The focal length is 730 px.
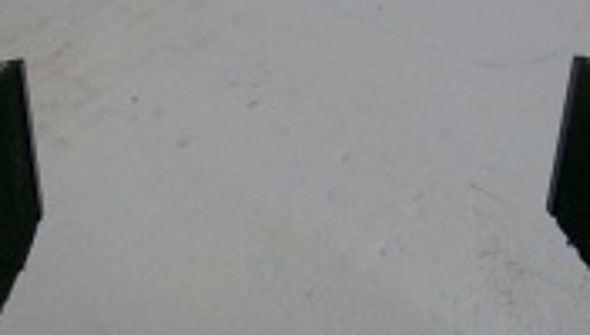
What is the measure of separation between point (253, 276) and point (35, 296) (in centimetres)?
6.3

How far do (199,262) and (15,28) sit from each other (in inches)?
6.05

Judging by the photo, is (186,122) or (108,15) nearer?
(186,122)

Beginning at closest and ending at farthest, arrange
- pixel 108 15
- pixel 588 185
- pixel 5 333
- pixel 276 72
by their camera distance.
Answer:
pixel 588 185 → pixel 5 333 → pixel 276 72 → pixel 108 15

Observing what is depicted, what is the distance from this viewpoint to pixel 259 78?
0.933 ft

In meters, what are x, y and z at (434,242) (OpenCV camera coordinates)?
(0.042, 0.023, 0.227)

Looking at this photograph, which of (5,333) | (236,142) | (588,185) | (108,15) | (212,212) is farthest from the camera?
(108,15)

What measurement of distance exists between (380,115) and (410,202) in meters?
0.044

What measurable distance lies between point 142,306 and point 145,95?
0.097m

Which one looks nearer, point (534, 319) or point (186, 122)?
point (534, 319)

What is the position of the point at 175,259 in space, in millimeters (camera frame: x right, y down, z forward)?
(-36, 28, 217)

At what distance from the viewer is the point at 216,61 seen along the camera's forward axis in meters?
0.291

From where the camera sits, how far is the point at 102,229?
0.224 meters

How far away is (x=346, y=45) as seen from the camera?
0.995 ft

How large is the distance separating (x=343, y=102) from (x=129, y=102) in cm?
8.0

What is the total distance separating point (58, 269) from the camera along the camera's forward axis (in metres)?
0.212

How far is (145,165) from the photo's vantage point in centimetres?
24.6

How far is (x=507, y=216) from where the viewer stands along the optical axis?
0.777 feet

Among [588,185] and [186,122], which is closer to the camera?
[588,185]

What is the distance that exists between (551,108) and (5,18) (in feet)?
0.748

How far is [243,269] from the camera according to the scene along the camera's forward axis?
0.216m

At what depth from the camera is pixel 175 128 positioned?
0.853 feet

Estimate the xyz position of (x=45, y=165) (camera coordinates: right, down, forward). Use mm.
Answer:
(-86, -1, 244)
